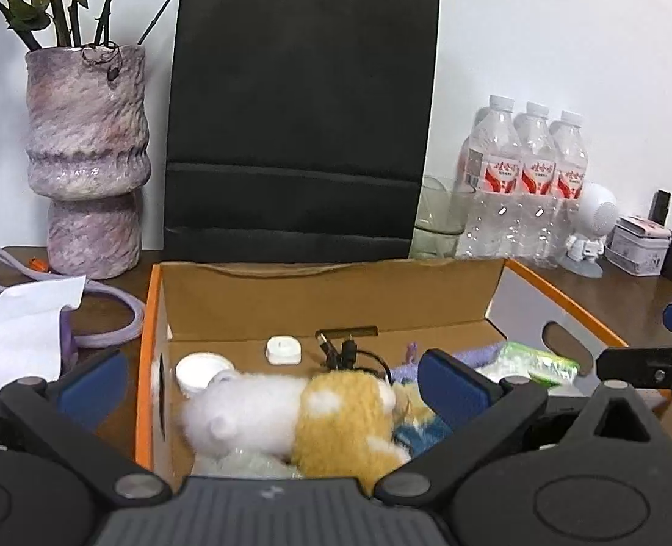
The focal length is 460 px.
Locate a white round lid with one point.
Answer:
(198, 371)

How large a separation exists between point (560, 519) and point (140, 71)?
459 mm

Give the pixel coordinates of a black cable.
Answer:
(344, 356)

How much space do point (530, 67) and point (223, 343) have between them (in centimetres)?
53.0

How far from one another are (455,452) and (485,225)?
0.539 metres

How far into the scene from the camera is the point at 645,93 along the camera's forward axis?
60.2 centimetres

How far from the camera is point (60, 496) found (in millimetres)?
50

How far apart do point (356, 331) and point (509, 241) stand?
0.306 m

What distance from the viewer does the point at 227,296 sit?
356 millimetres

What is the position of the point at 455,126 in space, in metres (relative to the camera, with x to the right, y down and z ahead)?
(0.160, -0.187, 0.562)

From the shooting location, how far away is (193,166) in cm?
40.5

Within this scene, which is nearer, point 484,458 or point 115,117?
point 484,458

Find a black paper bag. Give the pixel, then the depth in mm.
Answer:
(301, 118), 413 mm

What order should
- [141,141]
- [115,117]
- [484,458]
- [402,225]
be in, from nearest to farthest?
1. [484,458]
2. [115,117]
3. [141,141]
4. [402,225]

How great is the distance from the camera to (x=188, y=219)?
0.423 meters

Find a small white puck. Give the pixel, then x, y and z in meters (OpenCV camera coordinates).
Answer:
(284, 348), at (-0.040, 0.060, 0.359)

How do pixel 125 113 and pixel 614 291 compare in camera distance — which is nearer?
pixel 125 113

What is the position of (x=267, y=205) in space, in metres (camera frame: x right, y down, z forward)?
(-0.066, -0.065, 0.438)

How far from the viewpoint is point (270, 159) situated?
0.422 metres

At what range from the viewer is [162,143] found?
1.553 ft

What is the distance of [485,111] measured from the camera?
1.835ft
